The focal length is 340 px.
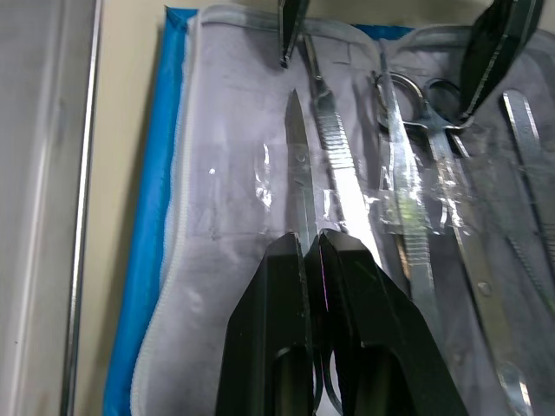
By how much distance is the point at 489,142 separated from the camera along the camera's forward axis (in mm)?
139

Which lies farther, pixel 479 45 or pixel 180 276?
pixel 479 45

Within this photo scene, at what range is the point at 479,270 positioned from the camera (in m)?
0.121

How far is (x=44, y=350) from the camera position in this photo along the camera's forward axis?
11.1 cm

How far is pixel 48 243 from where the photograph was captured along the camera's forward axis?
0.397ft

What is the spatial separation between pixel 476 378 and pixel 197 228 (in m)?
0.104

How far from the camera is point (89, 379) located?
0.107 m

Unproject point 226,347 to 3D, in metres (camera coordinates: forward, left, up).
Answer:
(0.062, 0.009, -0.026)

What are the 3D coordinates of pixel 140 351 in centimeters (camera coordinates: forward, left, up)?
(10.0, 4.1, -4.2)

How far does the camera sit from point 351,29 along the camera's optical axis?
153 mm

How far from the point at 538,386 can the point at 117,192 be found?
15.8cm

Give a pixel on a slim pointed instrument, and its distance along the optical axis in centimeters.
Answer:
(300, 164), 13.0 centimeters

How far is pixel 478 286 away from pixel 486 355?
0.022m

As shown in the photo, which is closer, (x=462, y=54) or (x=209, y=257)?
(x=209, y=257)

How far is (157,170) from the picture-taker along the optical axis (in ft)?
0.401

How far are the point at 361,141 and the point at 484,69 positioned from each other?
0.053 meters

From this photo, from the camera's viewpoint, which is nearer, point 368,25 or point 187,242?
point 187,242

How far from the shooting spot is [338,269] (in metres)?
0.075
